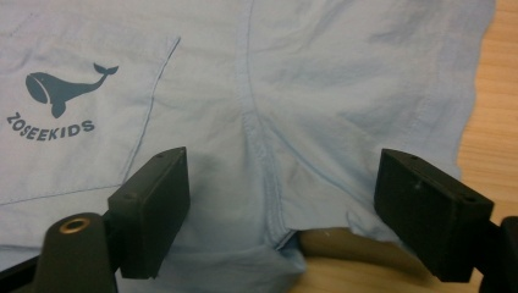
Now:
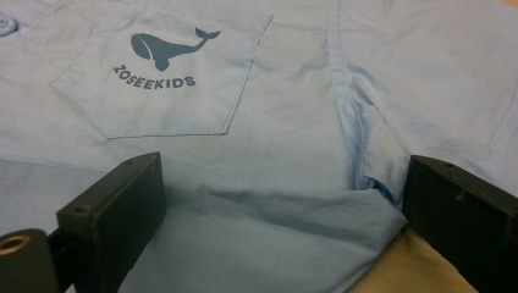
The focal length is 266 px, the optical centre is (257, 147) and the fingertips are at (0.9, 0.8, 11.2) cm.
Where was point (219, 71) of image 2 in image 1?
[119, 111]
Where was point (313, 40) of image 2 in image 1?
[220, 70]
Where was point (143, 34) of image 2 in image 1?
[39, 73]
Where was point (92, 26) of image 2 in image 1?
out of view
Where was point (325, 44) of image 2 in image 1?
[233, 73]
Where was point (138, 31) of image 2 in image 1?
[34, 70]
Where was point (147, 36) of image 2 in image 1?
[43, 75]
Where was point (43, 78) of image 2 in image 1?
out of view
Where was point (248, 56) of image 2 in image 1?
[149, 93]
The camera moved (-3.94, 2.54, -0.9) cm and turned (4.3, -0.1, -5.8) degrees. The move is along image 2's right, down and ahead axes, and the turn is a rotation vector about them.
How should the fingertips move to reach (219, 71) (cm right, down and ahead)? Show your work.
Same point in image 1: (119, 111)
Lens distortion: small
Without the rotation = (119, 111) rotated by (-4.3, 0.1, 5.8) degrees = (124, 118)
Disparity in x = 124 - 219 = -95 px
Pixels from centre = 124 - 257 = -133 px
Depth = (focal length * move right - pixels from centre * move ahead) / disparity = (266 * (-3.94) - (-133) * (-0.9)) / (-95) = (-1048.04 - 119.7) / (-95) = -1167.74 / (-95) = 12.3 cm
Right of the camera = (x - centre x) * depth / focal length = (219 - 257) * 12.3 / 266 = -1.8 cm
Down from the camera = (y - centre y) * depth / focal length = (71 - 147) * 12.3 / 266 = -3.5 cm
From the fingertips = (right, down, depth) - fingertips = (-1.8, -3.5, 12.3) - (0.9, 0.8, 11.2) = (-2.7, -4.3, 1.1) cm
Between the fingers? no
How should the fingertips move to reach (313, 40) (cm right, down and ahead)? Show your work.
Same point in image 1: (220, 70)
Lens distortion: small
Without the rotation = (220, 70) rotated by (-4.3, 0.1, 5.8) degrees = (228, 88)
Disparity in x = 228 - 313 = -85 px
Pixels from centre = 228 - 257 = -29 px
Depth = (focal length * move right - pixels from centre * move ahead) / disparity = (266 * (-3.94) - (-29) * (-0.9)) / (-85) = (-1048.04 - 26.1) / (-85) = -1074.14 / (-85) = 12.6 cm
Right of the camera = (x - centre x) * depth / focal length = (313 - 257) * 12.6 / 266 = 2.7 cm
Down from the camera = (y - centre y) * depth / focal length = (40 - 147) * 12.6 / 266 = -5.1 cm
From the fingertips = (right, down, depth) - fingertips = (2.7, -5.1, 12.6) - (0.9, 0.8, 11.2) = (1.8, -5.9, 1.4) cm
Between the fingers? no
